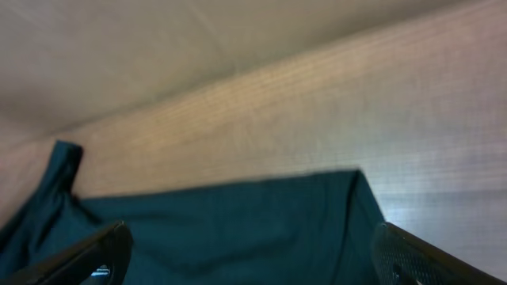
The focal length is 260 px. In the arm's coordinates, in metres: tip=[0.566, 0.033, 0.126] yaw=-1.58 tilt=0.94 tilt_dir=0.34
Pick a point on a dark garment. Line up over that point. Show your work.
Dark garment: at (277, 230)
Going straight down, the gripper lands at: (321, 249)
Error right in the image ~ -0.036 m
Error up in the image ~ 0.016 m
Image right, in the arm's axes = (cos(yaw), sin(yaw)) = (cos(-1.58), sin(-1.58)) = (-0.009, -1.000)
Image up, in the arm's axes = (-sin(yaw), cos(yaw)) = (1.000, -0.009)
Move = error right * image right + error up * image up = -0.036 * (-0.009, -1.000) + 0.016 * (1.000, -0.009) = (0.016, 0.036) m
Target = tip + move = (0.566, 0.033) + (0.016, 0.036) = (0.582, 0.069) m
Distance to move = sqrt(0.016**2 + 0.036**2) = 0.039 m
Lined up to begin with (within 0.02 m)? 0.039 >= 0.02, so no
